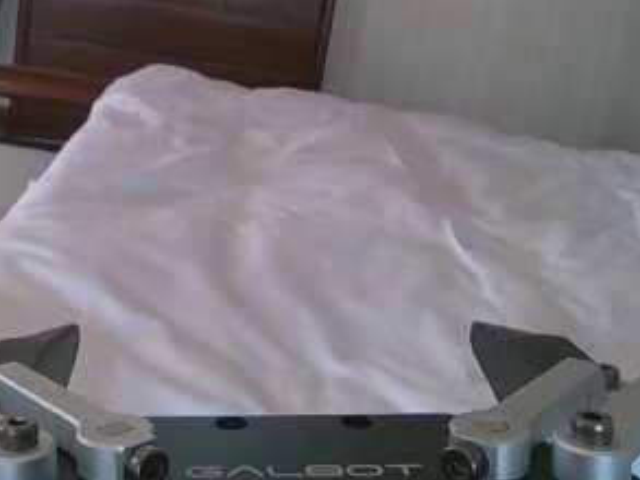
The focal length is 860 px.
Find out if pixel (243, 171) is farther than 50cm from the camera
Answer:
Yes.
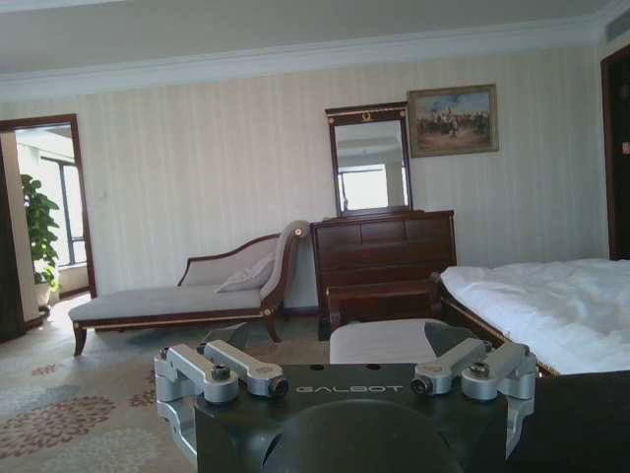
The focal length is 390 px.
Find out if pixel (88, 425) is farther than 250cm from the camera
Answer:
No.
